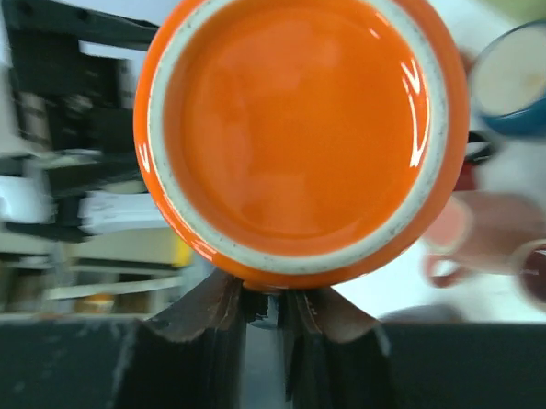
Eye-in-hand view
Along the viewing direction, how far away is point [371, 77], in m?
approximately 0.099 m
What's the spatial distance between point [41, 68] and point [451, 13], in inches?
approximately 15.8 in
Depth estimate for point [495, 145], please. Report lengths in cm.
approximately 32.7 cm
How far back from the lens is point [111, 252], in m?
approximately 2.786 m
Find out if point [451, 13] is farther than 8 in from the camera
yes
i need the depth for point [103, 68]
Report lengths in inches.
approximately 11.1 in
